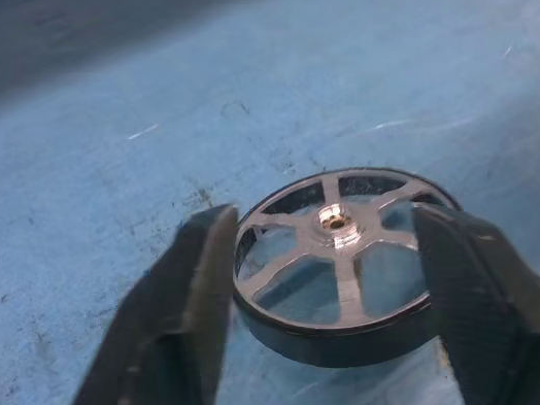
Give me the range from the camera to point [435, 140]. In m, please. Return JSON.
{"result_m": 0.198}
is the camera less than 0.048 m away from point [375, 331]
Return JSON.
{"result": false}
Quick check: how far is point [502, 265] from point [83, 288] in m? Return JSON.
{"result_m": 0.163}
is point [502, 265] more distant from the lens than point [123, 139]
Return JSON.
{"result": false}
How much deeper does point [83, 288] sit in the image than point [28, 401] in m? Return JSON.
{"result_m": 0.026}
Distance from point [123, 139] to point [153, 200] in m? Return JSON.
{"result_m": 0.060}
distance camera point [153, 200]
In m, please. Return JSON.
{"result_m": 0.203}
